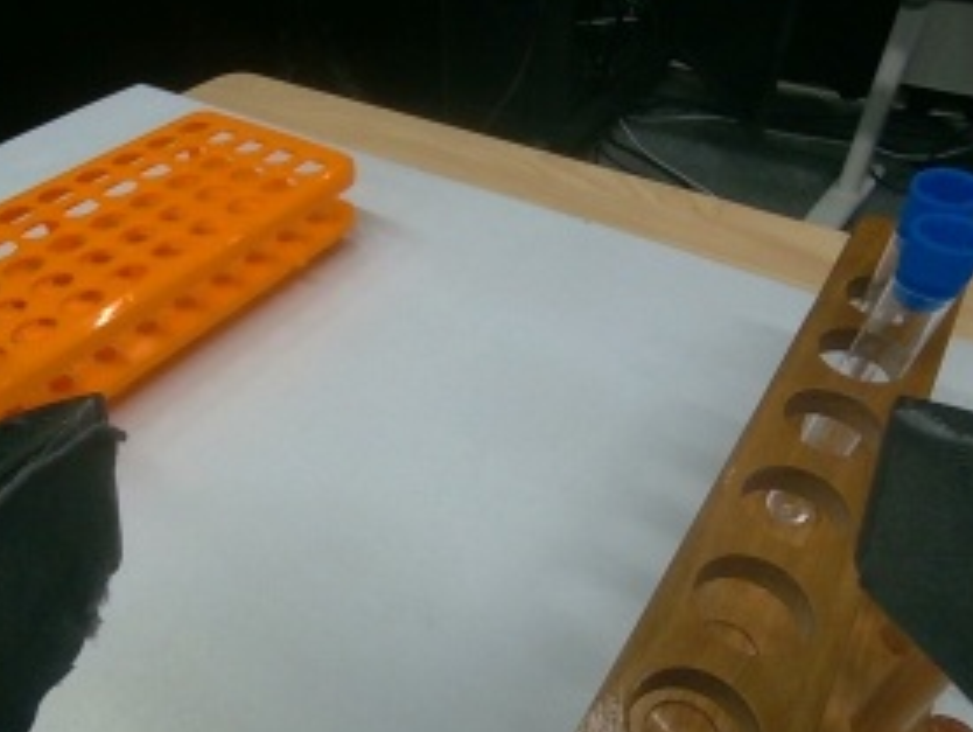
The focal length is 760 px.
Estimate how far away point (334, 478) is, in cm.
29.4
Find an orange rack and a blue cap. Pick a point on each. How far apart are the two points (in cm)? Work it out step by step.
Orange rack: pixel (57, 292), depth ≈ 31.6 cm
Blue cap: pixel (946, 239), depth ≈ 17.5 cm
Gap in the image plane ≈ 27.1 cm
Depth gap = 31.6 − 17.5 = 14.1 cm
Distance = √(gap in the image plane² + depth gap²) = √(27.1² + 14.1²) = 30.5 cm
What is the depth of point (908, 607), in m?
0.08
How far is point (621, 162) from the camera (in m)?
1.76
